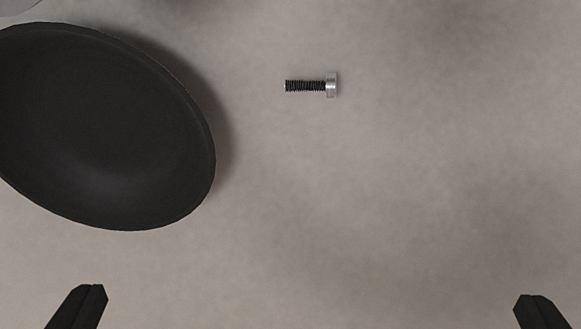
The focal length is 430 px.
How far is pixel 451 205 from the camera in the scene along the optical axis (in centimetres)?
24.0

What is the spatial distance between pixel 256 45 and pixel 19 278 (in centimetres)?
25.8

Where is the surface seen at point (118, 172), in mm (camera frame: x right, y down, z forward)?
(-93, 4, 234)

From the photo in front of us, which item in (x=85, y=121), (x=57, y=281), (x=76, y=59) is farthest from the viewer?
(x=57, y=281)

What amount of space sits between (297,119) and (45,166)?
0.134 metres

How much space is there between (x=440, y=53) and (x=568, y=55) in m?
0.053

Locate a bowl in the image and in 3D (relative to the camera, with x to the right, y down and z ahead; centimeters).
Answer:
(99, 129), at (-9.7, -1.8, 21.8)

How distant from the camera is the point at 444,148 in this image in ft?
0.708

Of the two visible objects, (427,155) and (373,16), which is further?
(427,155)

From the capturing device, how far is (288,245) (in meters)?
0.269

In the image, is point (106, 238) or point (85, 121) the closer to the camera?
point (85, 121)

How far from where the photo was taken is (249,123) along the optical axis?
214 mm

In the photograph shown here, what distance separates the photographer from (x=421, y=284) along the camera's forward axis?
0.937 ft

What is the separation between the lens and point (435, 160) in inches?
8.69

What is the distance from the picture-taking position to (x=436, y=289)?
0.944ft

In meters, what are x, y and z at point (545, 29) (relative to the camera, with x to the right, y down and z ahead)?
(0.104, -0.055, 0.176)

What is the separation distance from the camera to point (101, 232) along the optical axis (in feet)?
0.897

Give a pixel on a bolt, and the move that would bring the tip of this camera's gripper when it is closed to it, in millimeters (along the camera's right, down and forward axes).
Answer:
(314, 86), offset (6, -65, 93)

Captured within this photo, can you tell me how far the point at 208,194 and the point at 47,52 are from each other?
0.349 feet
